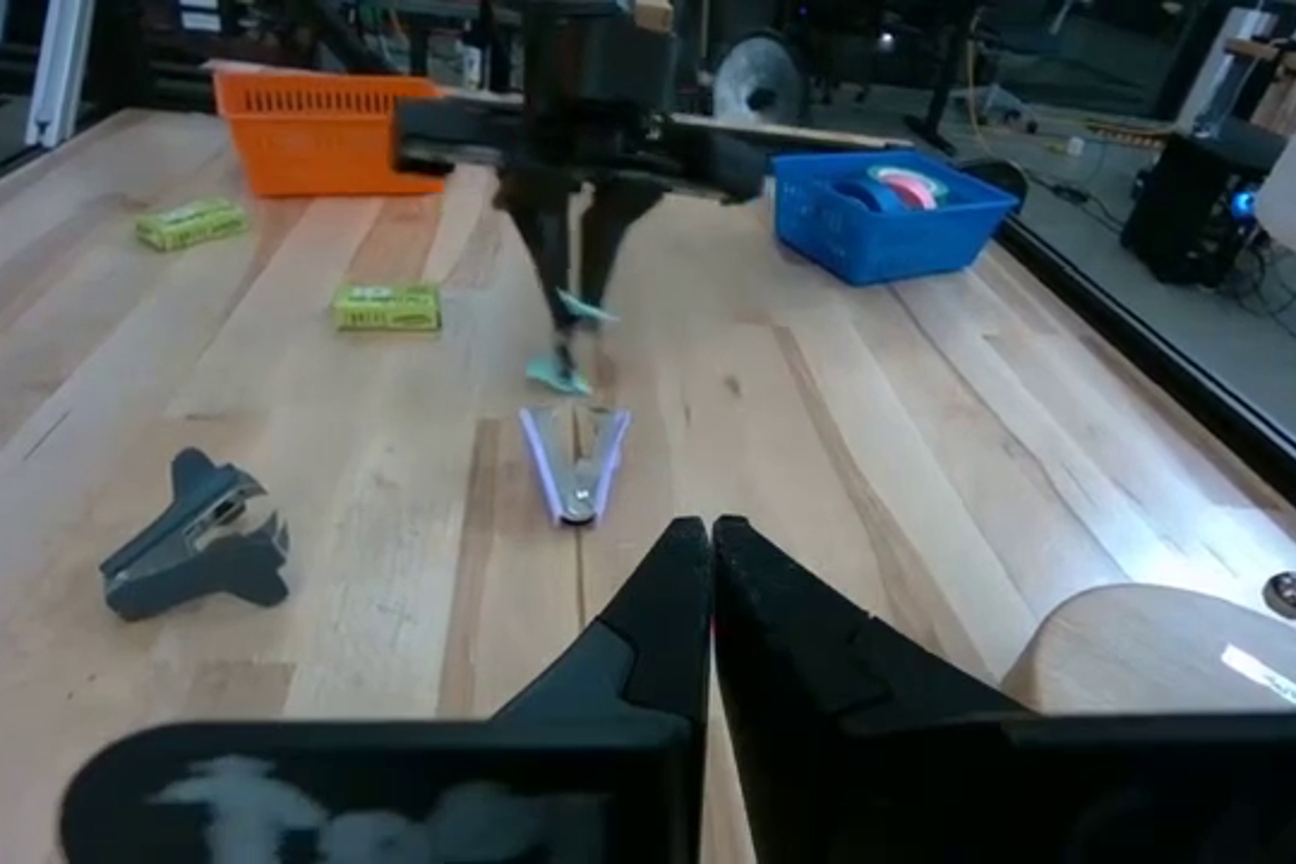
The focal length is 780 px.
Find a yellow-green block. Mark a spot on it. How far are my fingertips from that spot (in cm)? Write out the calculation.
Where the fingertips would meet: at (724, 563), depth ≈ 10.9 cm
Yellow-green block: at (375, 308), depth ≈ 39.9 cm
Forward = object depth - fingertip depth = 39.9 - 10.9 = 29.0 cm
Right of the fingertips ≈ -15.0 cm
Down from the fingertips ≈ -8.1 cm
Total distance = sqrt(forward^2 + right^2 + down^2) = sqrt(29.0^2 + (-15.0)^2 + (-8.1)^2) = 33.6 cm
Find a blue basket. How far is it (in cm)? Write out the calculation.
Pixel: (877, 248)
Edges: (775, 223), (1006, 211)
Size in pixels = sqrt((1006 - 775)^2 + (223 - 211)^2) = 231 px
Real size ≈ 15.9 cm
Distance from the camera = focal length * real size / size in pixels = 780 * 15.9 / 231 = 53.7 cm
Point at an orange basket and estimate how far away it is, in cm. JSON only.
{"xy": [310, 121], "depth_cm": 50.2}
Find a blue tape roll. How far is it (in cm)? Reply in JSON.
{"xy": [872, 193], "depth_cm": 52.8}
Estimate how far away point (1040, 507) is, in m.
0.355
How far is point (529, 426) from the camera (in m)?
0.329
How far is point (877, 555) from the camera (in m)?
0.314
